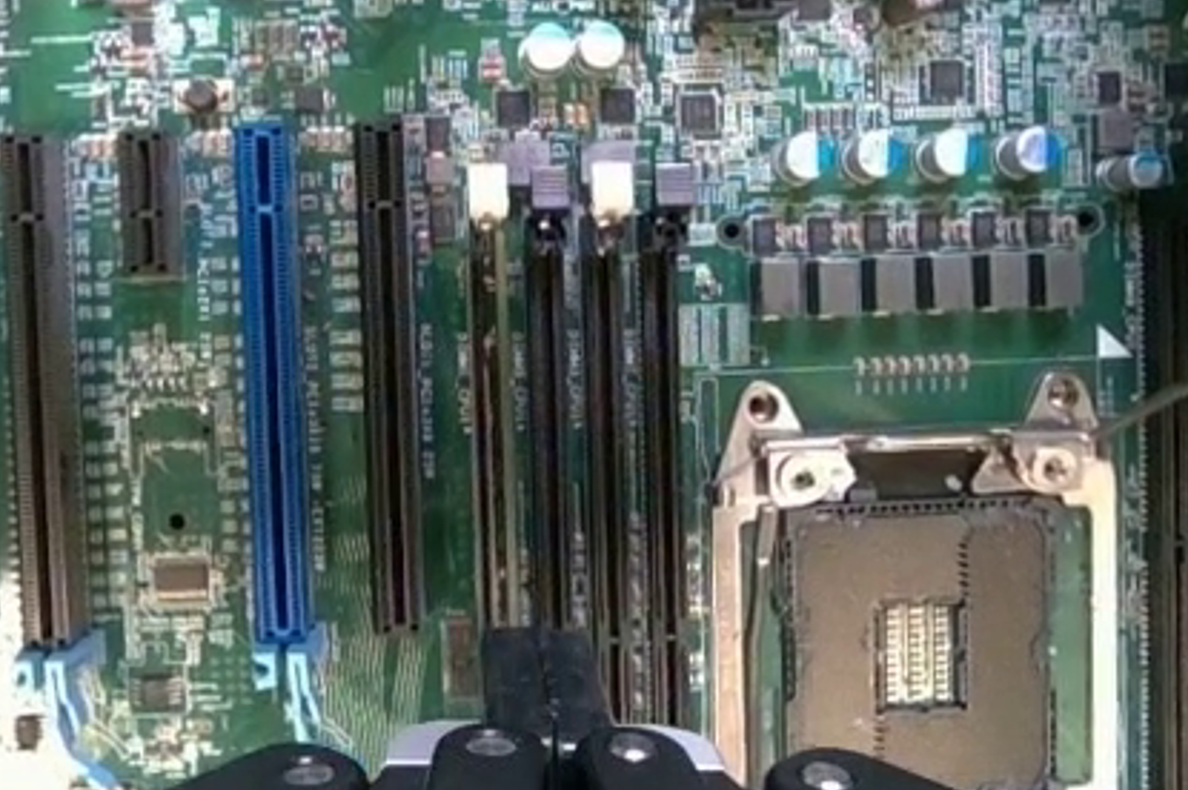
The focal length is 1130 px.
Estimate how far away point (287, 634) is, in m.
0.198
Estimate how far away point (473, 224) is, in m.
0.194
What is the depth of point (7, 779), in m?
0.208
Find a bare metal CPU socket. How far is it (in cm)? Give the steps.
Location: (920, 608)
Edge pixels: (710, 619), (1117, 607)
Size in the image = √((1117 − 710)² + (619 − 607)²) = 407 px
Actual size ≈ 7.8 cm
Distance = focal length × actual size / size in the image = 1130 × 7.8 / 407 = 21.7 cm
